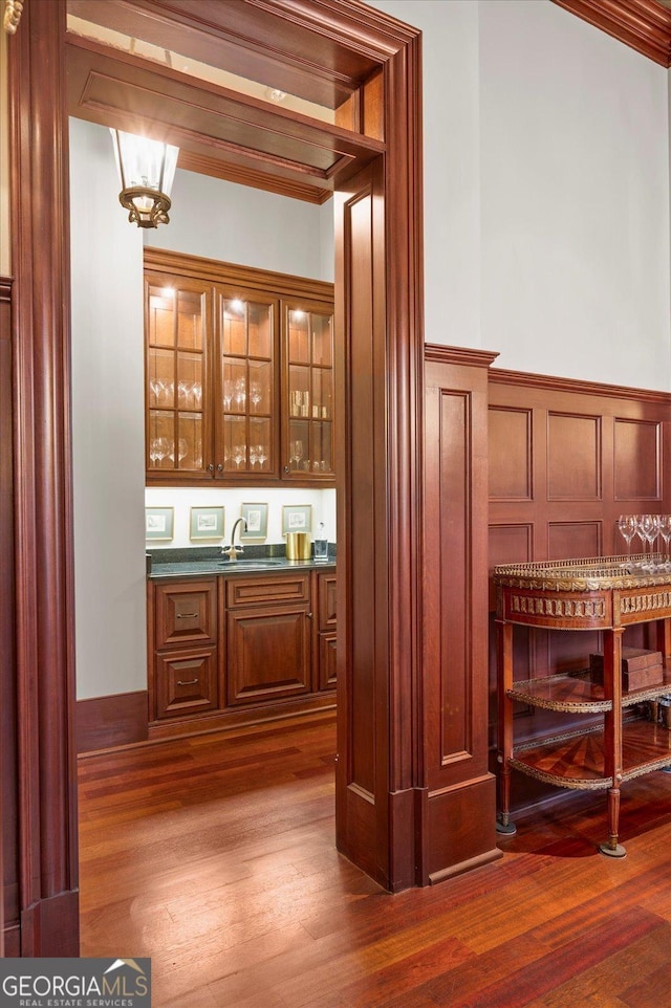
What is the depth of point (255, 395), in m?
4.32
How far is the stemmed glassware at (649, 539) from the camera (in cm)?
294.9
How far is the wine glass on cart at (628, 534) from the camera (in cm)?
324.8
